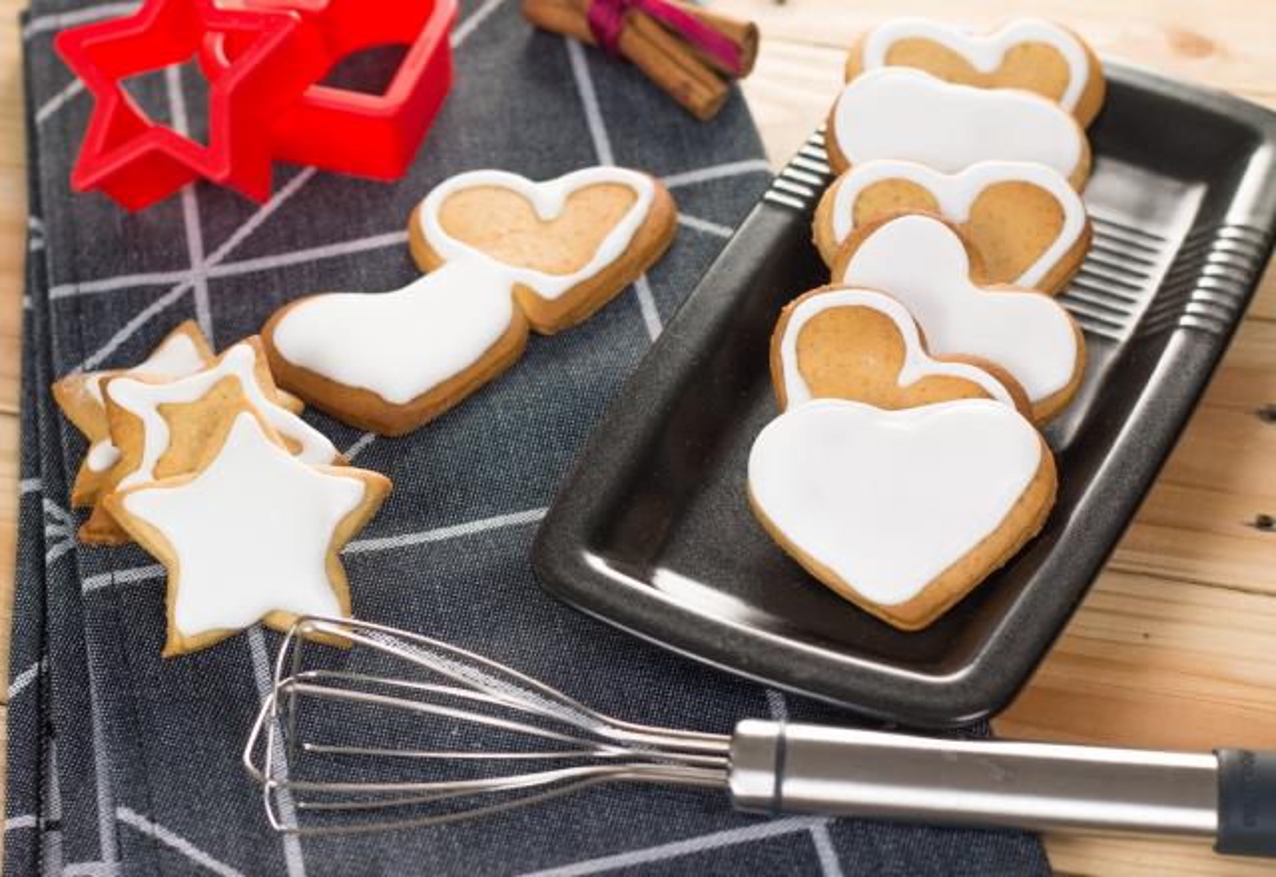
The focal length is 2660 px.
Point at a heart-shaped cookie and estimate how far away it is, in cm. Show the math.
Pixel: (900, 499)
Endpoints: (752, 495), (1051, 499)
Apparent size = sqrt((1051 - 752)**2 + (499 - 495)**2) = 299 px
Actual size ~ 6.4 cm
Depth = focal length * actual size / apparent size = 2660 * 6.4 / 299 = 56.9 cm
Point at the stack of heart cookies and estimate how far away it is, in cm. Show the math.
Pixel: (934, 313)
Endpoints: (874, 612), (993, 32)
Apparent size = sqrt((993 - 874)**2 + (612 - 32)**2) = 592 px
Actual size ~ 13.2 cm
Depth = focal length * actual size / apparent size = 2660 * 13.2 / 592 = 59.3 cm
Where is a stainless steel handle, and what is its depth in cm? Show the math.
Pixel: (969, 780)
Endpoints: (730, 768), (1217, 796)
Apparent size = sqrt((1217 - 730)**2 + (796 - 768)**2) = 488 px
Actual size ~ 9.7 cm
Depth = focal length * actual size / apparent size = 2660 * 9.7 / 488 = 52.9 cm
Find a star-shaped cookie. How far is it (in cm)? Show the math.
Pixel: (250, 535)
Endpoints: (162, 563), (389, 487)
Apparent size = sqrt((389 - 162)**2 + (563 - 487)**2) = 239 px
Actual size ~ 5.3 cm
Depth = focal length * actual size / apparent size = 2660 * 5.3 / 239 = 59.0 cm
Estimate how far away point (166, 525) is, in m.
0.587
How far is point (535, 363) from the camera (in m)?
0.633
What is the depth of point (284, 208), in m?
0.667
